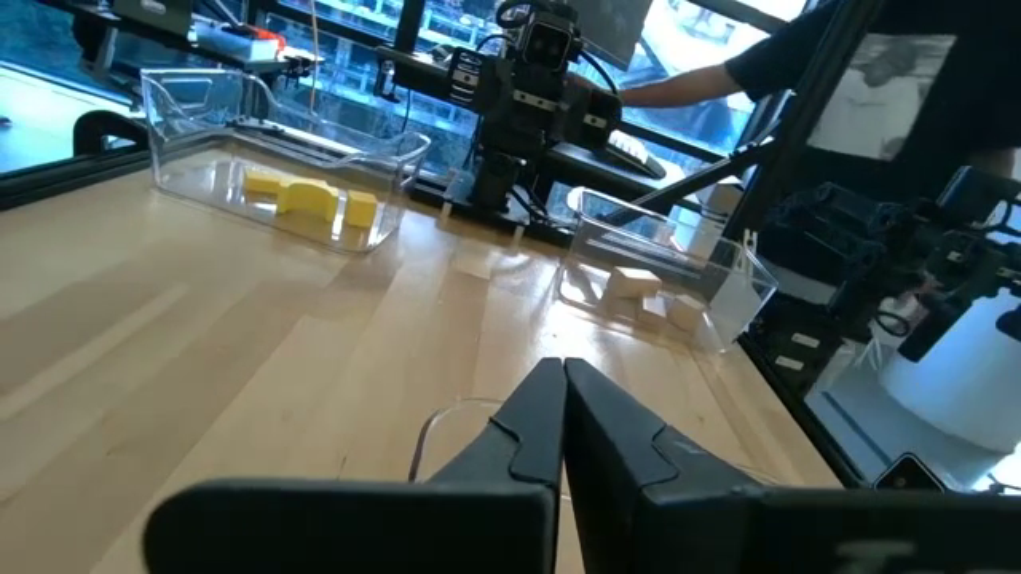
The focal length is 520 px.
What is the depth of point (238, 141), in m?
0.54
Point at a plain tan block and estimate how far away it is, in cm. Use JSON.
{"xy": [632, 284], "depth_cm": 61.8}
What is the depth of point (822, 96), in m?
0.67
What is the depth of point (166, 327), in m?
0.35
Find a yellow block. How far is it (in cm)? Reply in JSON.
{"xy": [307, 196], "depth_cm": 57.0}
